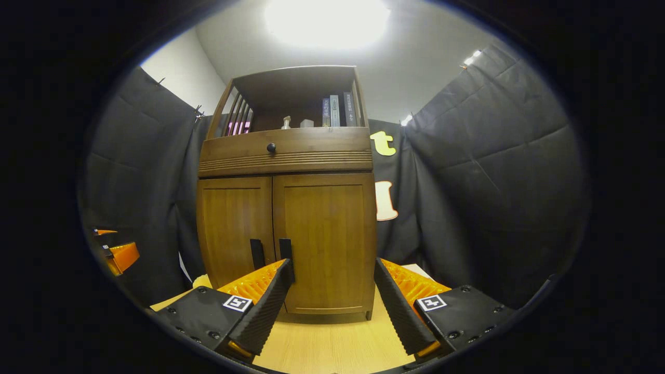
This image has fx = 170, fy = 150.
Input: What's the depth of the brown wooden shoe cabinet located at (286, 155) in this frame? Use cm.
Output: It's roughly 44 cm from the lens.
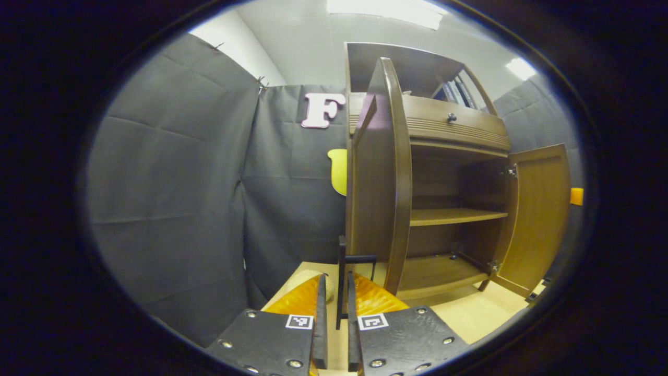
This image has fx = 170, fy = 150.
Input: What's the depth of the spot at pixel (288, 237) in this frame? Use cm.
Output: It's roughly 77 cm from the lens.
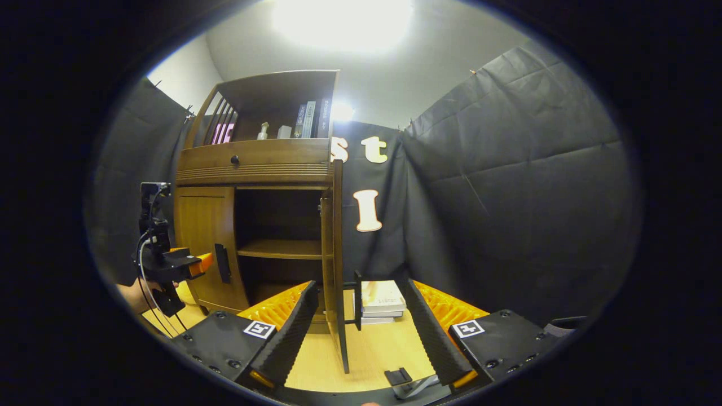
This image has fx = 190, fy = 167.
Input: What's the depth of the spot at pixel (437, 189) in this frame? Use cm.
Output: It's roughly 90 cm from the lens.
